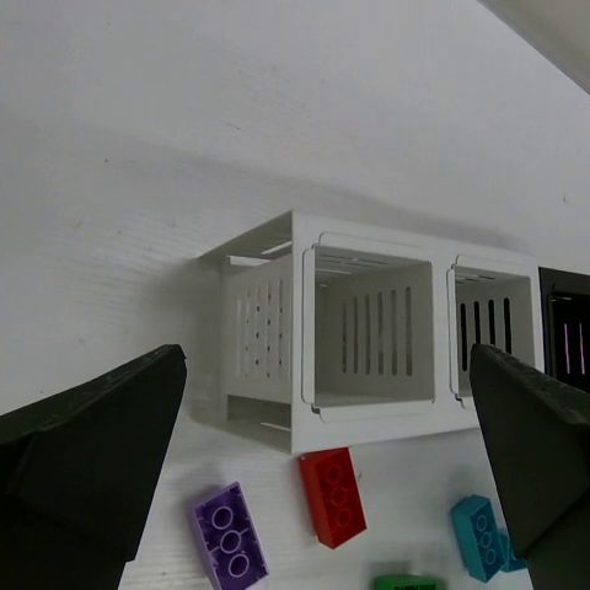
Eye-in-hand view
Laterally, the purple lego lies away from the gripper tips by 6.4 cm left.
